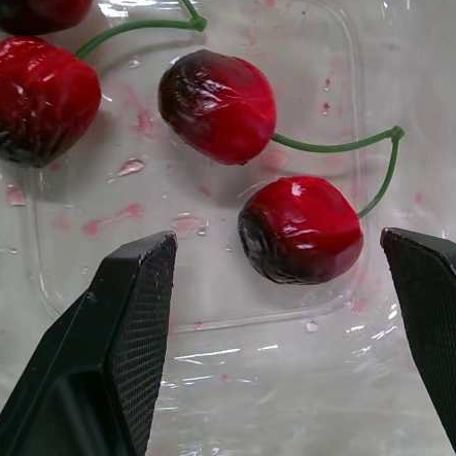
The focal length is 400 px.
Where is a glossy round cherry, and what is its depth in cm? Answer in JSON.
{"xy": [36, 96], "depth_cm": 9.6}
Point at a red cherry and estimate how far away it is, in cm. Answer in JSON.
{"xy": [217, 103], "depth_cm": 10.2}
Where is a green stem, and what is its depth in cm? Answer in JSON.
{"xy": [395, 132], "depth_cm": 13.6}
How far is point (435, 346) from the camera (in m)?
0.077
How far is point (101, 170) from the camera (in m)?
0.122
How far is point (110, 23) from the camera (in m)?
0.121
